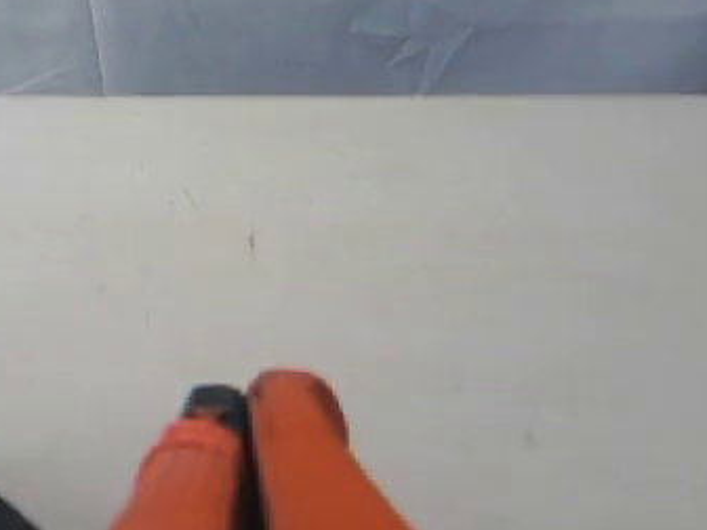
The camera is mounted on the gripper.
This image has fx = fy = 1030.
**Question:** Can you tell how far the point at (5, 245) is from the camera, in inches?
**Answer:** 21.6 inches from the camera.

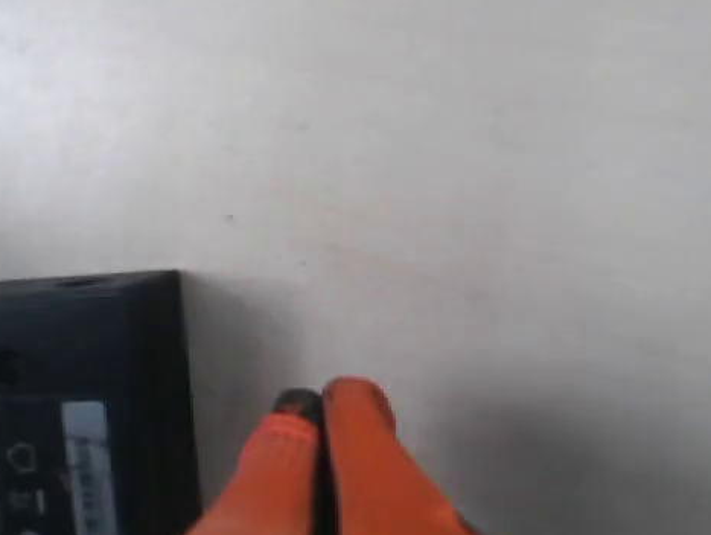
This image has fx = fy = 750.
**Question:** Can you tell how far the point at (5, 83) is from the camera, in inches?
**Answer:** 6.5 inches from the camera.

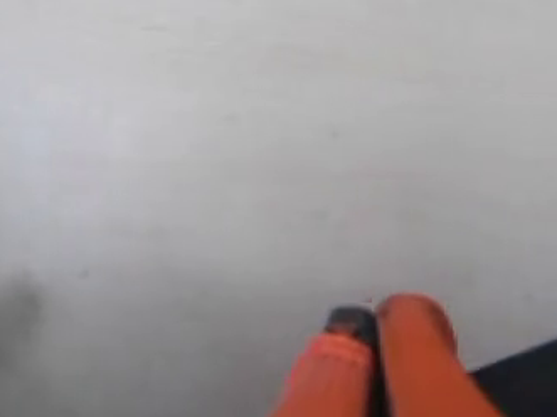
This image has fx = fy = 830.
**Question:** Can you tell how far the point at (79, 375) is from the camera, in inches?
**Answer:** 8.6 inches from the camera.

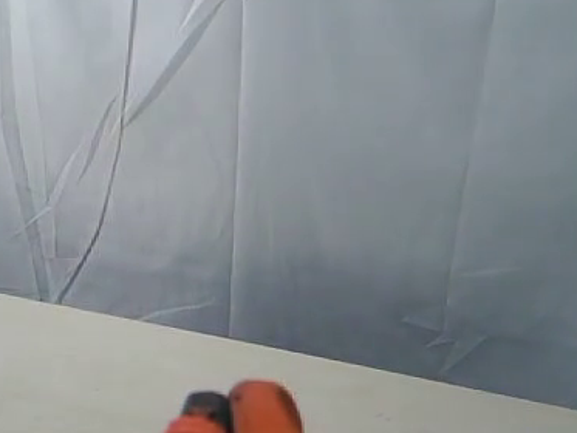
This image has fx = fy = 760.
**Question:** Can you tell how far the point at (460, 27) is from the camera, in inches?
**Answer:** 30.6 inches from the camera.

